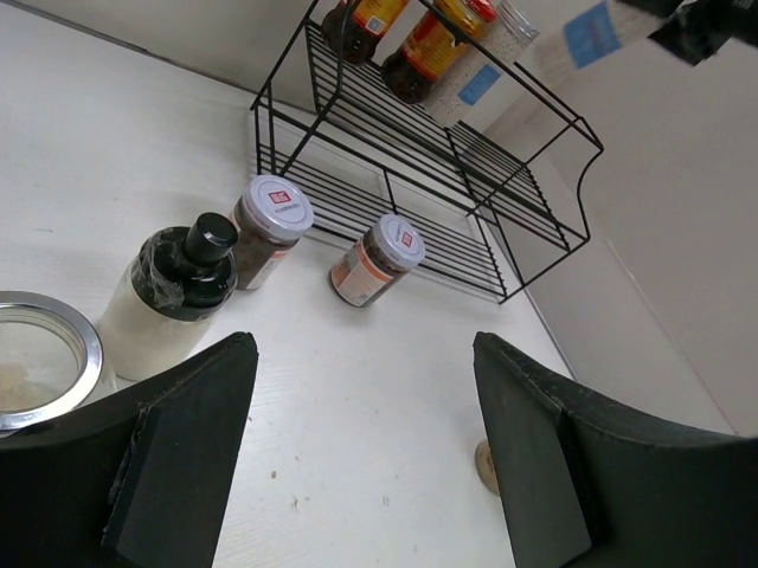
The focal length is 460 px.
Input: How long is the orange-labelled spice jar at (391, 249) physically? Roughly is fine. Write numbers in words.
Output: eleven centimetres
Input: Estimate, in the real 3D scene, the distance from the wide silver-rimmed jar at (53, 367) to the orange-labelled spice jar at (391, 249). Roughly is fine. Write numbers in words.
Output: thirty centimetres
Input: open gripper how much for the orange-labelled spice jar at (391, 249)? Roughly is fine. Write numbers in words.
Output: six centimetres
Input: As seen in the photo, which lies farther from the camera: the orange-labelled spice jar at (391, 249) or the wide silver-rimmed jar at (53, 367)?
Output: the orange-labelled spice jar
